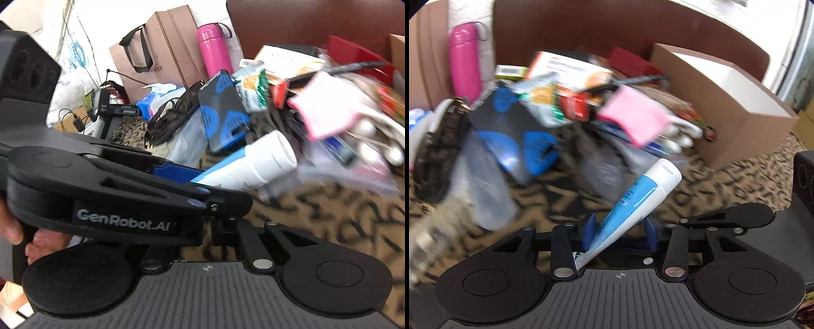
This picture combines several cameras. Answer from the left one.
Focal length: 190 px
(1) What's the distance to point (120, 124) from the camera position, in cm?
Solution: About 58.4 cm.
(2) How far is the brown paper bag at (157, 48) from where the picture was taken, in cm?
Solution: About 42.0 cm.
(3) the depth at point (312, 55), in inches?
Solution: About 8.8 in.
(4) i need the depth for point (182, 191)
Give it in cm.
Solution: About 9.1 cm.
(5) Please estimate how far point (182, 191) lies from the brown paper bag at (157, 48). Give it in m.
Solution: About 0.473 m.
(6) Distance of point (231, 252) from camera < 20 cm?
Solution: Yes.
